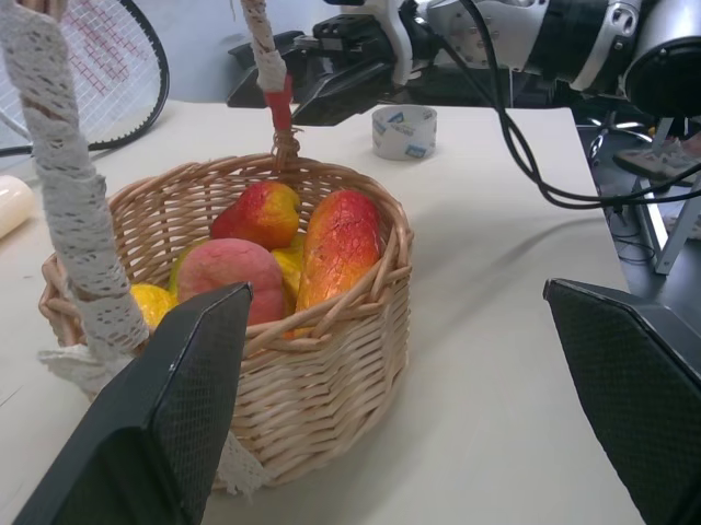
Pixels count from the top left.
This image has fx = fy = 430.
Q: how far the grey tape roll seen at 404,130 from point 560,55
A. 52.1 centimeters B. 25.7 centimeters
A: B. 25.7 centimeters
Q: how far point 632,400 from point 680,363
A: 1.3 centimeters.
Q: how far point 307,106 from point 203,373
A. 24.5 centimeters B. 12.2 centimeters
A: A. 24.5 centimeters
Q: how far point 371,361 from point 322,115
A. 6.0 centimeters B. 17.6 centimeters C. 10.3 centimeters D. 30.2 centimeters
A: B. 17.6 centimeters
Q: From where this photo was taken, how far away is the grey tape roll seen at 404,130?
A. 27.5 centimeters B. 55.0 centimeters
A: B. 55.0 centimeters
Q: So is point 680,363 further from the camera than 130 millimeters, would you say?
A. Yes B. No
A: B. No
